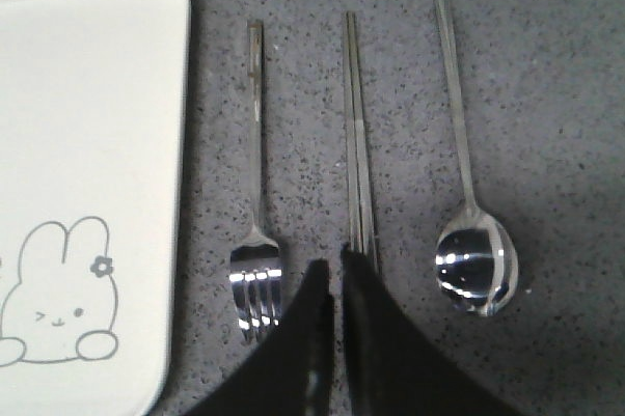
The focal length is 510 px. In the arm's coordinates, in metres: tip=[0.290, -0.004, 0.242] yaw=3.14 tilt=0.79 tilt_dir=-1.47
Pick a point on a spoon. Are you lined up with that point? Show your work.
Spoon: pixel (476, 255)
Spot straight below the gripper: (371, 342)
Gap right in the picture ≈ 0.051 m
Gap up in the picture ≈ 0.036 m
Picture right, in the arm's axes = (cos(yaw), sin(yaw)) = (cos(3.14), sin(3.14)) = (-1.000, 0.002)
Picture up, in the arm's axes = (-sin(yaw), cos(yaw)) = (-0.002, -1.000)
Move = gap right × picture right + gap up × picture up = 0.051 × (-1.000, 0.002) + 0.036 × (-0.002, -1.000) = (-0.051, -0.036) m
Target = tip + move = (0.290, -0.004) + (-0.051, -0.036) = (0.239, -0.040) m
Distance to move = √((-0.051)² + (-0.036)²) = 0.062 m
Lined up (within 0.02 m)? 0.062 ≥ 0.02, so no
